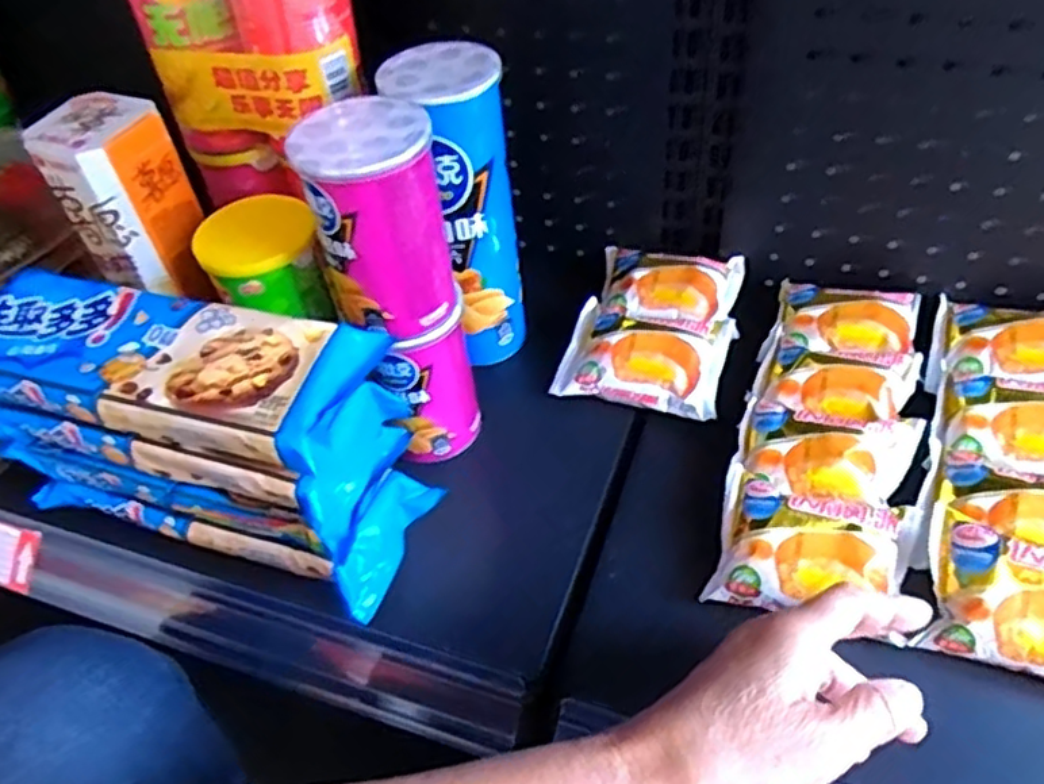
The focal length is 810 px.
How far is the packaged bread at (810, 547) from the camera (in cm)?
44.1
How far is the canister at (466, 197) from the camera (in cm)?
54.1
